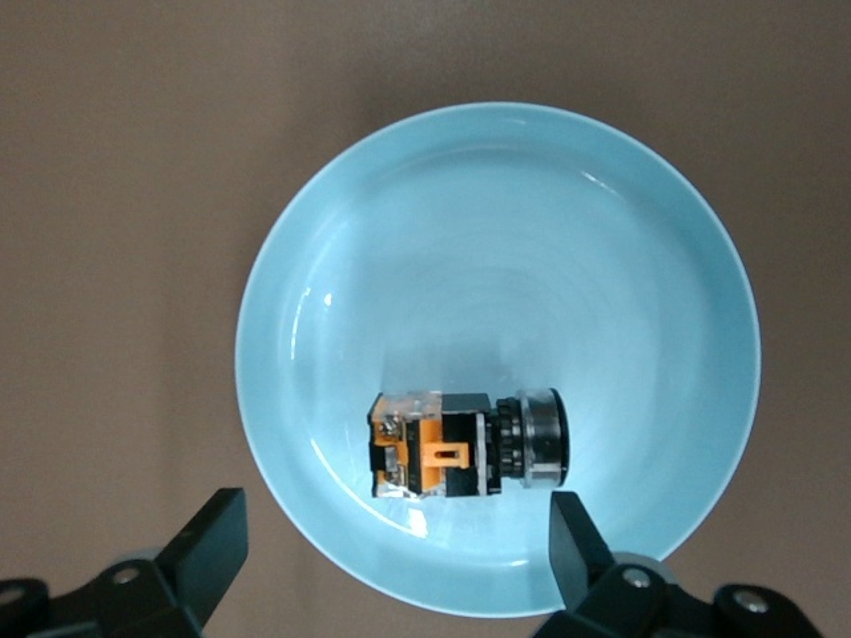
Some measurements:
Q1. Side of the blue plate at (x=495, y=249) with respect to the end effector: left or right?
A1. right

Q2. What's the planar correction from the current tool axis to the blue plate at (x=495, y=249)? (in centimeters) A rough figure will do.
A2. right: 3 centimeters, up: 9 centimeters

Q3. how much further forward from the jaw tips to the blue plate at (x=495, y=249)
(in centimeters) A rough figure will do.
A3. approximately 3 centimeters

